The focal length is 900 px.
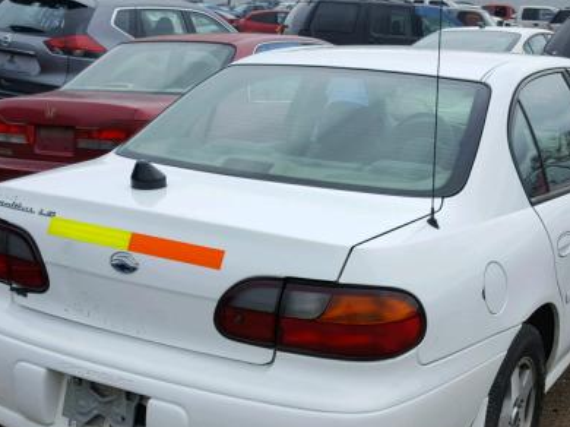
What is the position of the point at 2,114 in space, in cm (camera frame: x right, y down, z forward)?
(-187, -65, 605)

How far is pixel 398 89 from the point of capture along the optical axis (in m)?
3.37

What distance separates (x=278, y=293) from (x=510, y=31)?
8589mm

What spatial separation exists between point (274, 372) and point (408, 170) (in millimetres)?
929

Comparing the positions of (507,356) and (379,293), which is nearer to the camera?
(379,293)

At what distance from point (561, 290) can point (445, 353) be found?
3.05 ft

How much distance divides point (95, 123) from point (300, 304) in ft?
12.2

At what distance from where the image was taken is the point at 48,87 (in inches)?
365

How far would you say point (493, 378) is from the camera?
2766 millimetres

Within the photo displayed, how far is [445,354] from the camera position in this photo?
8.28 feet

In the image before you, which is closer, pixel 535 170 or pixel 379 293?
pixel 379 293

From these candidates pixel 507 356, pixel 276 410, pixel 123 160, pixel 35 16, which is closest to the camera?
pixel 276 410

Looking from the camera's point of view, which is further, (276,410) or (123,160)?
(123,160)

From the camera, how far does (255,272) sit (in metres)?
2.42

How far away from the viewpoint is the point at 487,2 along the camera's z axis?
54772 millimetres

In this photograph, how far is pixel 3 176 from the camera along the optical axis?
603cm

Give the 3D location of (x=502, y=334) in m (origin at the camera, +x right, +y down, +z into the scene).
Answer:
(0.67, 0.37, 2.78)

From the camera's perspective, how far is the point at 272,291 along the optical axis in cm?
241

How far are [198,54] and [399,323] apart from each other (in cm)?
464

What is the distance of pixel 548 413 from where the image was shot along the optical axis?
3.98 meters

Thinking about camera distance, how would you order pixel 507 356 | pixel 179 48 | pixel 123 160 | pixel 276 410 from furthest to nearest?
1. pixel 179 48
2. pixel 123 160
3. pixel 507 356
4. pixel 276 410

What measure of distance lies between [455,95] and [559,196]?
1.79 feet

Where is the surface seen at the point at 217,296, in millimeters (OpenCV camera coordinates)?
(-185, 225, 2456)
